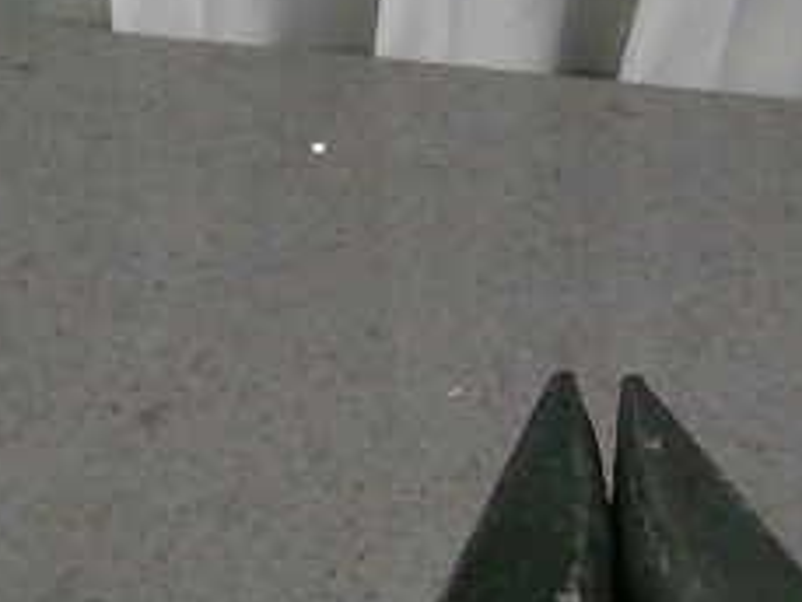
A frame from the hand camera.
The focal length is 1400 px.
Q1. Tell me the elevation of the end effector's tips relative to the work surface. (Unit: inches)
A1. 10.5

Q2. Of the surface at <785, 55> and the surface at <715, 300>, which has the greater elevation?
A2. surface at <785, 55>

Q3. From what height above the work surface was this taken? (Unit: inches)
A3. 13.4

